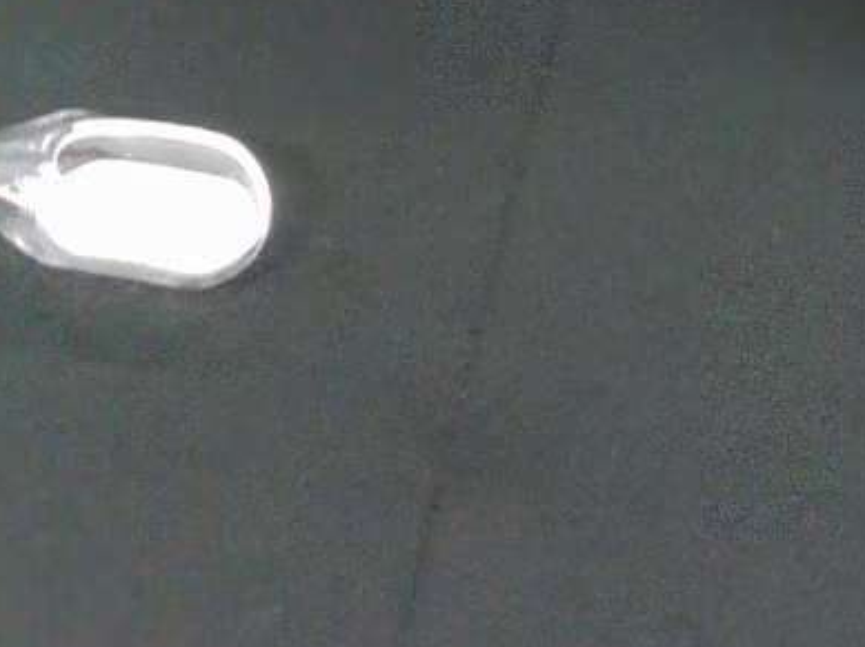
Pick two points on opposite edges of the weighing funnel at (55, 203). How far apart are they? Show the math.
Real size ≈ 3.7 cm
Edges: (45, 266), (71, 110)
Apparent size = √((71 - 45)² + (266 - 110)²) = 158 px
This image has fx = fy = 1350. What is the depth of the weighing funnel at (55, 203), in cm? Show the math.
Depth = focal length · real size / apparent size = 1350 · 3.7 / 158 = 31.6 cm
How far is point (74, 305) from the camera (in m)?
0.311
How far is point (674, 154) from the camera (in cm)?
33.8
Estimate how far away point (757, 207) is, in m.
0.333
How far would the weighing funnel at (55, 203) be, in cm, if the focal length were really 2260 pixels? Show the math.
Depth = focal length · real size / apparent size = 2260 · 3.7 / 158 = 52.9 cm
